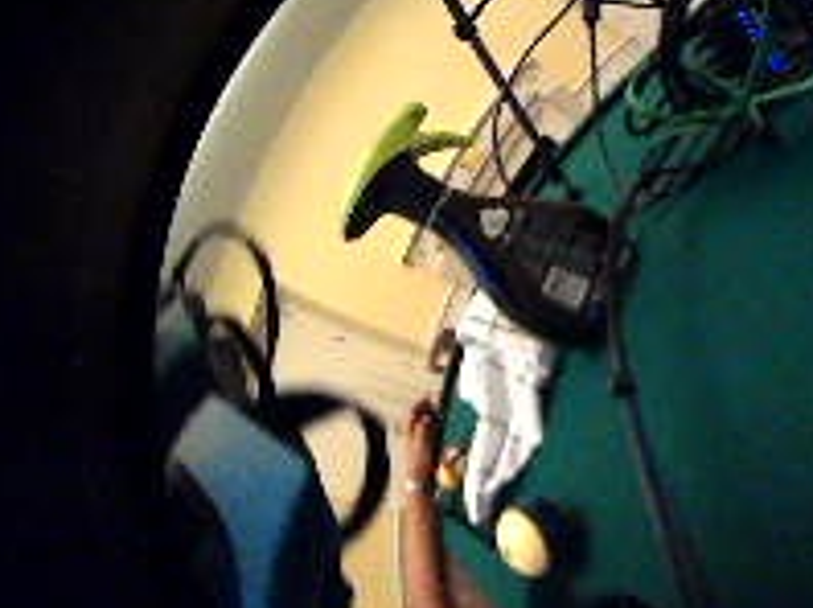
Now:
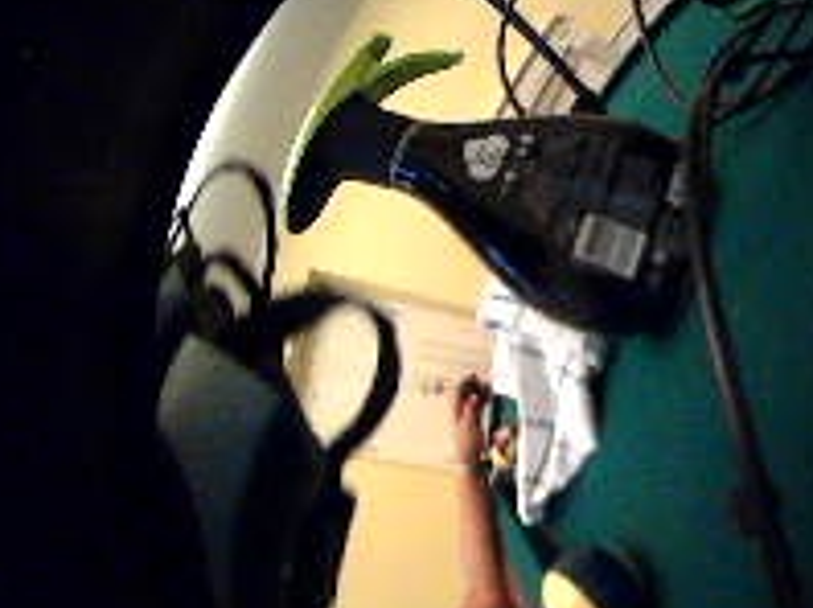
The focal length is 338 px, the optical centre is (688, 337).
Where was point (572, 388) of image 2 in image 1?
[526, 392]
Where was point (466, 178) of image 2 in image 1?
[480, 235]
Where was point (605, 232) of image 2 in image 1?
[563, 278]
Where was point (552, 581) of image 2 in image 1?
[509, 518]
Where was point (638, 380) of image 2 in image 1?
[577, 385]
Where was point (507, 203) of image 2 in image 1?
[504, 253]
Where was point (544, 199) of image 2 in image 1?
[527, 252]
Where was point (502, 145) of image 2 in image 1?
[505, 216]
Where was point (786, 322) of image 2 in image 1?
[667, 337]
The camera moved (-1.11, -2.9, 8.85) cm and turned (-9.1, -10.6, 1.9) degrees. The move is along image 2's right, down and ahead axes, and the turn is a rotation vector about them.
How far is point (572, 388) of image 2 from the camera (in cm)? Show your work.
Match in image 1: (526, 392)
Lens distortion: too large to triangulate
Depth ≈ 24.4 cm
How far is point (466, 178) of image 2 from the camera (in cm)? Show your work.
Match in image 1: (480, 235)
Lens distortion: too large to triangulate
Depth ≈ 11.2 cm
